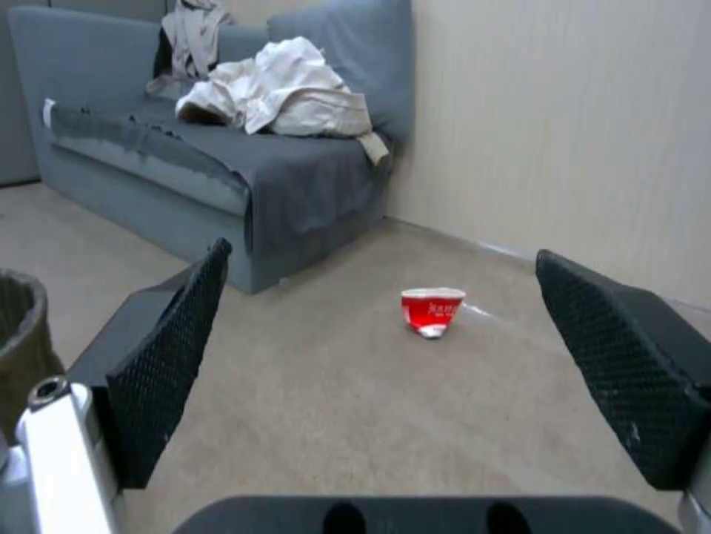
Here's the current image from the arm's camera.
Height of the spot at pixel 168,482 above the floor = 0 cm
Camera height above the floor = 44 cm
